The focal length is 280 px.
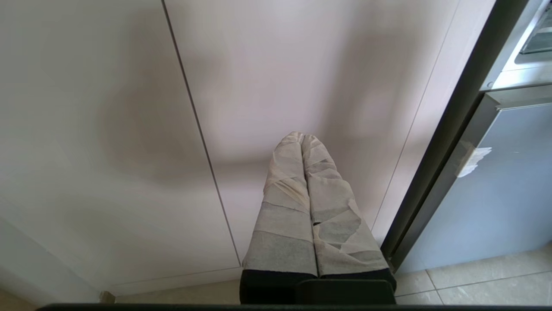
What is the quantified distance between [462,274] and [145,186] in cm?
125.3

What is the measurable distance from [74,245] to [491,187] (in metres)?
1.15

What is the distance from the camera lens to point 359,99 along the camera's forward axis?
1.887ft

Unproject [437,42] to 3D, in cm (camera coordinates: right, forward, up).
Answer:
(29.5, 50.8, 20.8)

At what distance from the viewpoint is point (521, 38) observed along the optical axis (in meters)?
0.51

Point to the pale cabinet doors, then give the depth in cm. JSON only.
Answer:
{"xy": [280, 77], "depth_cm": 51.2}

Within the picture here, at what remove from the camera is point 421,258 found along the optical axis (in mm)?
1049

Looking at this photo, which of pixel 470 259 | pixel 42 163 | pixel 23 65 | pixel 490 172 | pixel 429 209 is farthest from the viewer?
pixel 470 259

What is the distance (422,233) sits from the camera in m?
0.88

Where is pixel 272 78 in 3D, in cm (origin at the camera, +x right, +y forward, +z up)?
(-0.2, 51.1, 14.3)

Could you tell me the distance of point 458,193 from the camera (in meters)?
0.73

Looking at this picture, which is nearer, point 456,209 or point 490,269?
point 456,209

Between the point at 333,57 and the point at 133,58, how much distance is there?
1.083 ft

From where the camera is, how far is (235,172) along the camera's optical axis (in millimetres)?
676

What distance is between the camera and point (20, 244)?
74.0cm

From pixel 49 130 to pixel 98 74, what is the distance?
165mm

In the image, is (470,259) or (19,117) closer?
(19,117)

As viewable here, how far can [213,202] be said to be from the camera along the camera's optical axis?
752mm
